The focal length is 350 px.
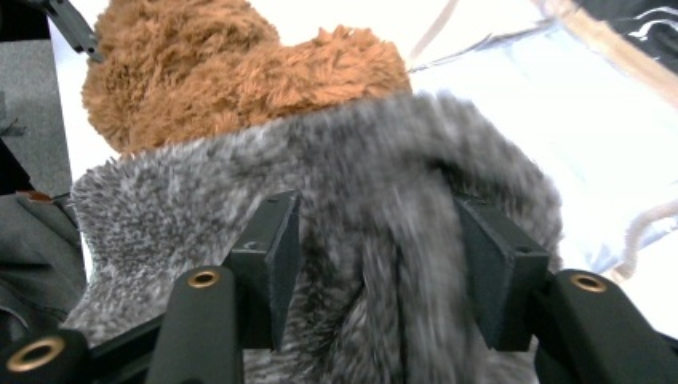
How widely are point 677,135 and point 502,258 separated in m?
0.363

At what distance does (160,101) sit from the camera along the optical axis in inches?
6.98

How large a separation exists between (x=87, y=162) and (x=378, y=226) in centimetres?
27.5

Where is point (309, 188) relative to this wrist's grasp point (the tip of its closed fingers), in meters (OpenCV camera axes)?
(-0.019, -0.008, 0.005)

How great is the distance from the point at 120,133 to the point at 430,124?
0.179 meters

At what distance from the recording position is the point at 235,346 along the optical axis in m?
0.052

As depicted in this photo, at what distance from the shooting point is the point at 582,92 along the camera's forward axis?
13.14 inches

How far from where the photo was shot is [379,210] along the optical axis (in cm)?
9.7

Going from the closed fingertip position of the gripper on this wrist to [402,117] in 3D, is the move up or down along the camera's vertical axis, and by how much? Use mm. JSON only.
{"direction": "up", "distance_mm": 27}

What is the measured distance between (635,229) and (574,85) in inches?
8.33

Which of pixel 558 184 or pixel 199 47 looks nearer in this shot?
pixel 199 47

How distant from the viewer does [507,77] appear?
0.340 metres

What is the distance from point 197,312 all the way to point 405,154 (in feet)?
0.206

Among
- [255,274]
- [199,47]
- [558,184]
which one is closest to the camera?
[255,274]

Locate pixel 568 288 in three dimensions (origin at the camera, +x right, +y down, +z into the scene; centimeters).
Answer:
(4.2, 1.8, 6.3)

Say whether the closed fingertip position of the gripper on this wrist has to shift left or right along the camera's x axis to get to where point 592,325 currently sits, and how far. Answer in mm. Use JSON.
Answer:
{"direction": "right", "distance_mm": 31}

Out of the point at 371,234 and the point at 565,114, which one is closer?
the point at 371,234

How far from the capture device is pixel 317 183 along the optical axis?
11.5 centimetres

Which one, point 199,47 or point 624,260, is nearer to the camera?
point 199,47

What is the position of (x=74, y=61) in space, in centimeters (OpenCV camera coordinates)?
(-25.1, -12.4, 32.8)

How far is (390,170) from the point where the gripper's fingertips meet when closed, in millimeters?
22

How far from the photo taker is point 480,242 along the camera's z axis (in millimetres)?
81

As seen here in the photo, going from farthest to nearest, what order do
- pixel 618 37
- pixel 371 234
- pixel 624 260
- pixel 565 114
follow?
pixel 618 37 > pixel 565 114 > pixel 624 260 > pixel 371 234

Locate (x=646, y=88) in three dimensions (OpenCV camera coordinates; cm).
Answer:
(30.3, -10.1, 33.9)

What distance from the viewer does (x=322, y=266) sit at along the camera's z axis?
4.55 inches

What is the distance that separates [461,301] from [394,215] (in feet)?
0.090

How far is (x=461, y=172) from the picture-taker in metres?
0.093
